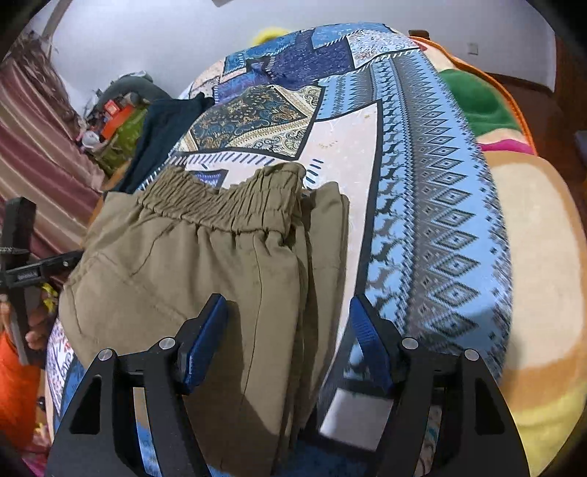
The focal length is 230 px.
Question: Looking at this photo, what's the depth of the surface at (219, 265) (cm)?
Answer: The surface at (219, 265) is at a depth of 13.6 centimeters.

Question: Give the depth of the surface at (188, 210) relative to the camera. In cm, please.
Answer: From the lens, the surface at (188, 210) is about 16.8 centimeters away.

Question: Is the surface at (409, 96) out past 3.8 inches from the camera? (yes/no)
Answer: Yes.

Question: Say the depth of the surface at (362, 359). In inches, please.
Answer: Measured from the camera, the surface at (362, 359) is 3.9 inches away.

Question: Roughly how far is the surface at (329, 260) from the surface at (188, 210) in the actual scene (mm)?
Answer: Taking depth into account, the surface at (329, 260) and the surface at (188, 210) are 116 millimeters apart.

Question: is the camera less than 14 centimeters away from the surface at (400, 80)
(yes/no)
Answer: No.

